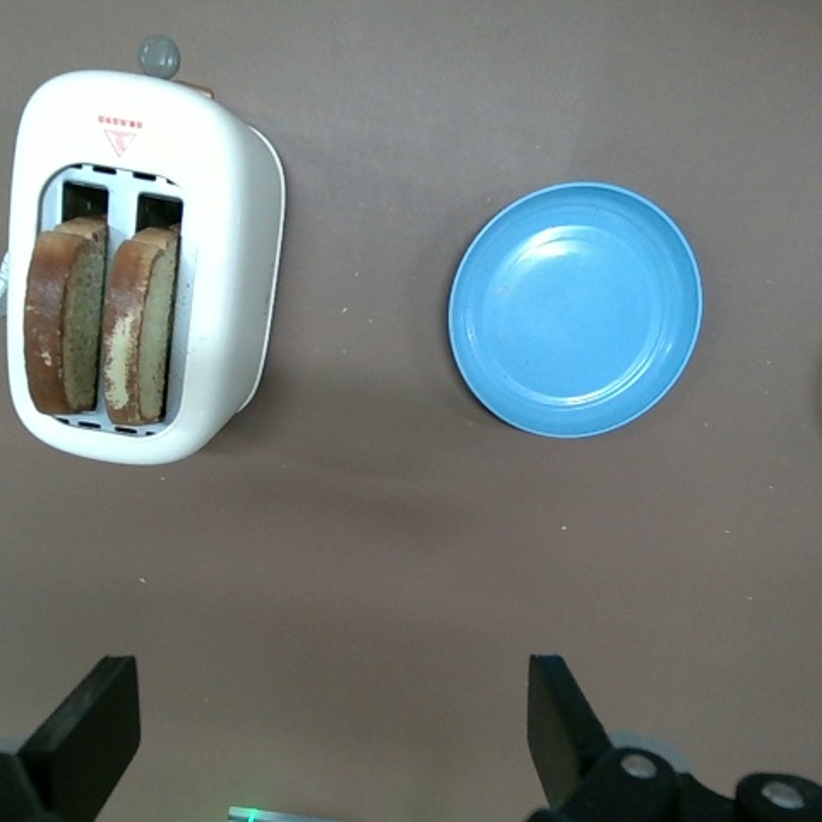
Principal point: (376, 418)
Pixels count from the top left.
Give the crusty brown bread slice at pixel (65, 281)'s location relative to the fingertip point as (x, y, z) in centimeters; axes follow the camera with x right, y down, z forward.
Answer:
(-14.4, -13.0, 16.3)
